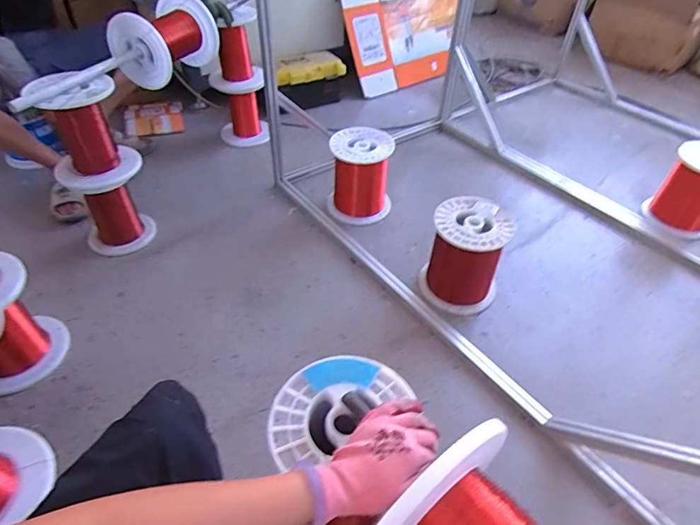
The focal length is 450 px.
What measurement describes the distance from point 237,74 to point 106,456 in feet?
5.357

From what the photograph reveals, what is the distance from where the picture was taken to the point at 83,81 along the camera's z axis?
108.9cm

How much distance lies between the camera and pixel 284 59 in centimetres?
201.8

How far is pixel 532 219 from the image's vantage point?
1486 mm

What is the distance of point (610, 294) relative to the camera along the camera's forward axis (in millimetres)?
1266

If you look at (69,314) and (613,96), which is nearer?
(69,314)

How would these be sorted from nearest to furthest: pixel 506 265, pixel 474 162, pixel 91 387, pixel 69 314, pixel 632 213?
pixel 91 387, pixel 69 314, pixel 506 265, pixel 632 213, pixel 474 162

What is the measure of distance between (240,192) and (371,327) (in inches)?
27.98

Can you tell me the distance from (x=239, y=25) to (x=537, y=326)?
53.49 inches

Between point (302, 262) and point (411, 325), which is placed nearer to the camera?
point (411, 325)

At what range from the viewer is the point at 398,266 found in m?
1.331

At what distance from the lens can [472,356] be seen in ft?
3.584

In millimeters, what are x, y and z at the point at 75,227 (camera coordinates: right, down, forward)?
(-849, -108, 1384)

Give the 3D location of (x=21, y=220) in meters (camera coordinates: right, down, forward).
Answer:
(-1.046, -0.132, 1.425)

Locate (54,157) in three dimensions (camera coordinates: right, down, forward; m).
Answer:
(-0.892, -0.316, 1.353)

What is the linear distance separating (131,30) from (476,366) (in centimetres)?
123.1

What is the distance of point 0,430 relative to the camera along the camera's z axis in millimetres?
694

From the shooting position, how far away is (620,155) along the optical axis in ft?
5.784

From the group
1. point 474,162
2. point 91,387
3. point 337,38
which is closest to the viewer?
point 91,387

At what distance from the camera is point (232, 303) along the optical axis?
1.177 metres

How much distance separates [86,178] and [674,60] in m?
2.709

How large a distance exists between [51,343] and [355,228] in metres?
0.867

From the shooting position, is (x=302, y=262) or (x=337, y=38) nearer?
(x=302, y=262)
